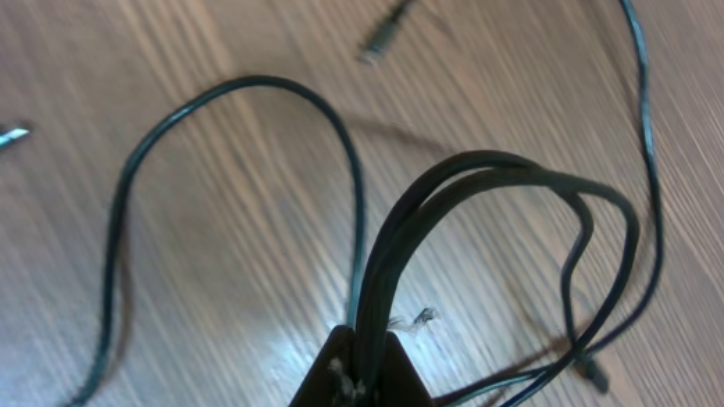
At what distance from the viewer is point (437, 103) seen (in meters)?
0.255

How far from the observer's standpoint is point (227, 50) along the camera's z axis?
23.1 cm

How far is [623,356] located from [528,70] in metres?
0.184

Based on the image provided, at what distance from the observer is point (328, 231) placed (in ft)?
0.780

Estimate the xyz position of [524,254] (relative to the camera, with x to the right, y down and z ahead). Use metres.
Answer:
(0.095, 0.030, 0.262)

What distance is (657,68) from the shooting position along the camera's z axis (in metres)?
0.291

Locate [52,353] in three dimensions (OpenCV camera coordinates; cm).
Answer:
(-14.1, 6.8, 20.8)

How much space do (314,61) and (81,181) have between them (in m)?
0.128

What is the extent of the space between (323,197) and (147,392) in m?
0.124

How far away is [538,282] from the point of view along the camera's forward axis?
0.863 ft

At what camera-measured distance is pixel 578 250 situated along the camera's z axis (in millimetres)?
270

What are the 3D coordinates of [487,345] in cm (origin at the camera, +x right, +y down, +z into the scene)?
(7.0, 8.0, 25.4)

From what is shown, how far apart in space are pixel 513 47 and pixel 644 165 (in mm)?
115

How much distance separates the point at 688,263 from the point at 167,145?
12.68 inches

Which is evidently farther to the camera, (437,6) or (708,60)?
(708,60)

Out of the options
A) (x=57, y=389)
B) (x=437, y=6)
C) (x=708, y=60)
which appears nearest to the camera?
(x=57, y=389)

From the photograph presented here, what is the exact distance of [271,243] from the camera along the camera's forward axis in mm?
231

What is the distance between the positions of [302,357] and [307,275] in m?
0.041

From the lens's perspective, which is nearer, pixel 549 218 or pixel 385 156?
pixel 385 156

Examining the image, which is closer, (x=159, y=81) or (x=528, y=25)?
(x=159, y=81)

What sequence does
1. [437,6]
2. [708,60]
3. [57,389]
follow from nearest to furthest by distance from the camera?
[57,389] → [437,6] → [708,60]

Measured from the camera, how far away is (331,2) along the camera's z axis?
9.61 inches

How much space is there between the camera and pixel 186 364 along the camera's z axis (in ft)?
0.721
